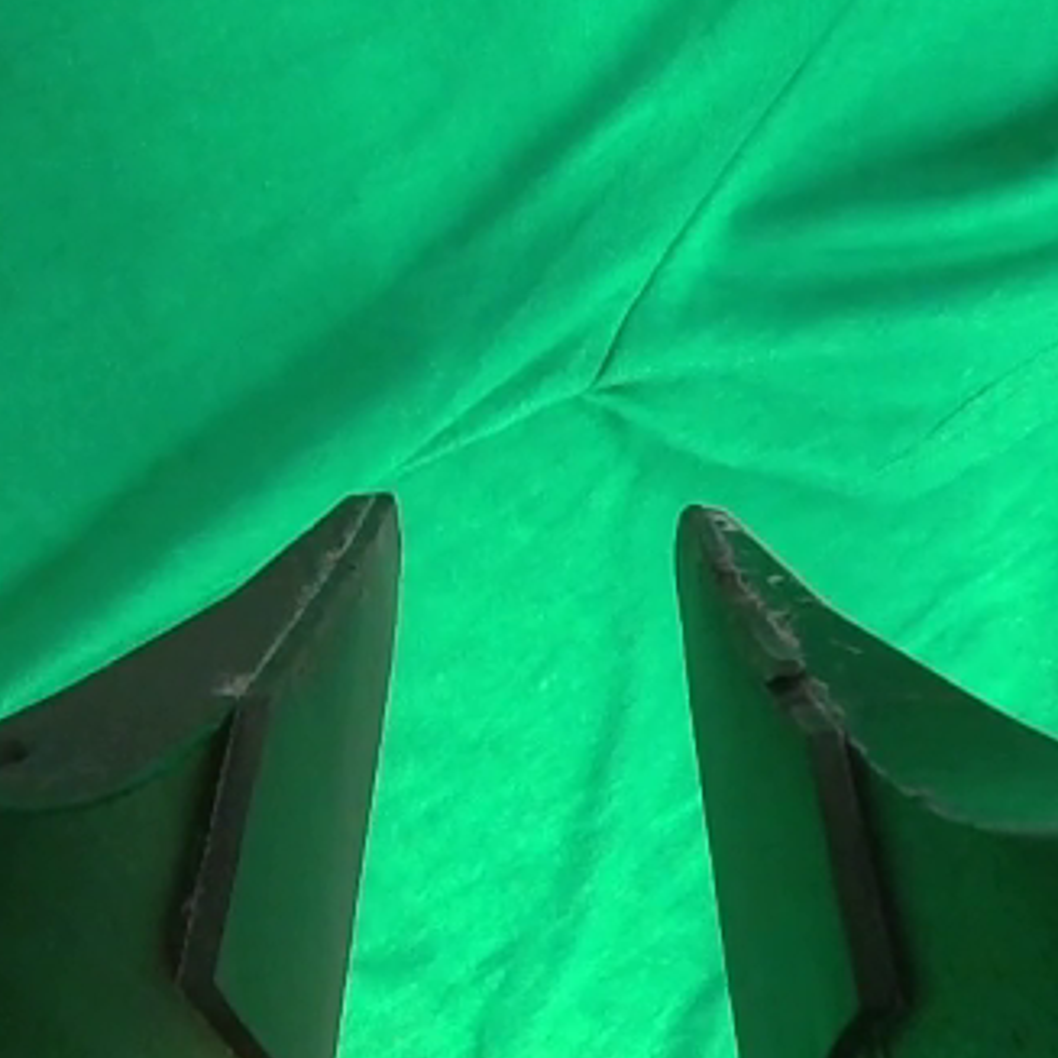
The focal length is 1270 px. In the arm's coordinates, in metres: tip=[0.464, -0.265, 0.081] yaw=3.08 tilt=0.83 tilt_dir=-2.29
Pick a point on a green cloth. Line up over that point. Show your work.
Green cloth: pixel (681, 85)
Going straight down, the gripper lands at: (347, 431)
Gap right in the image ~ 0.065 m
Gap up in the image ~ 0.051 m
Image right, in the arm's axes = (cos(yaw), sin(yaw)) = (cos(3.08), sin(3.08)) = (-0.998, 0.062)
Image up, in the arm's axes = (-sin(yaw), cos(yaw)) = (-0.062, -0.998)
Move = gap right * image right + gap up * image up = 0.065 * (-0.998, 0.062) + 0.051 * (-0.062, -0.998) = (-0.068, -0.047) m
Goal = tip + move = (0.464, -0.265) + (-0.068, -0.047) = (0.396, -0.312) m
Distance to move = sqrt((-0.068)**2 + (-0.047)**2) = 0.083 m
Lined up before the move (within 0.02 m)? 0.083 >= 0.02, so no
